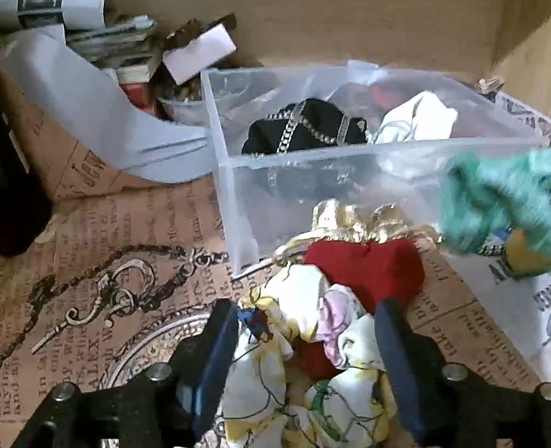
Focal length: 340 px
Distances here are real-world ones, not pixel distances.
Prompt: Please estimate how far the spot at pixel [55, 177] lies from the spot at pixel [96, 38].
Response: 4.9 in.

Prompt: Tell me how far it is between the spot at pixel [219, 442] and the spot at pixel [301, 169].
Response: 5.3 in.

Prompt: Say which is nearer to the lens: the spot at pixel [55, 177] or the spot at pixel [455, 377].
Response: The spot at pixel [455, 377].

Prompt: What's farther from the viewpoint: the spot at pixel [96, 38] or the spot at pixel [219, 48]?
Response: The spot at pixel [219, 48].

